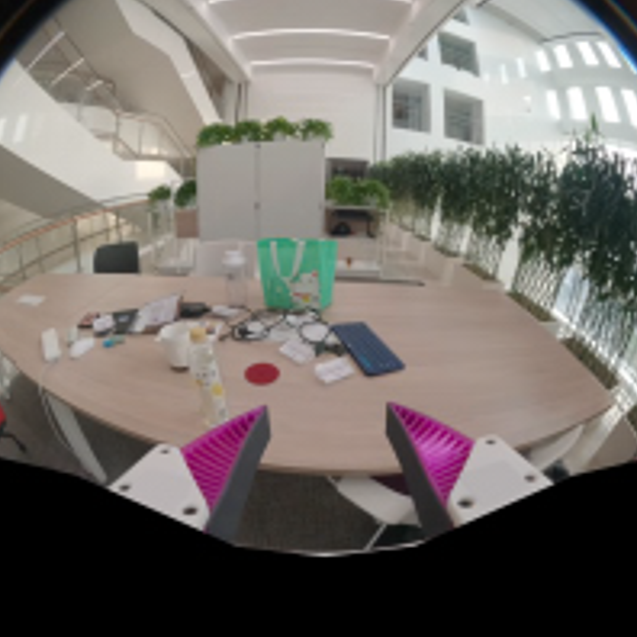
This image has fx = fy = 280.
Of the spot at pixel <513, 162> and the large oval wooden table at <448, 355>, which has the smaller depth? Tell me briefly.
The large oval wooden table at <448, 355> is nearer the lens.
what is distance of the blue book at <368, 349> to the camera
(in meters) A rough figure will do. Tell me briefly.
Looks like 0.8 m.
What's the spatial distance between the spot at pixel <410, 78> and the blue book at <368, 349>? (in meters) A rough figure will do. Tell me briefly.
7.4 m or so.
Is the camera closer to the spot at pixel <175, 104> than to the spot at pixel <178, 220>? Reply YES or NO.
NO
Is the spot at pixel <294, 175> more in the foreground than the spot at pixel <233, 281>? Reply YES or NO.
NO
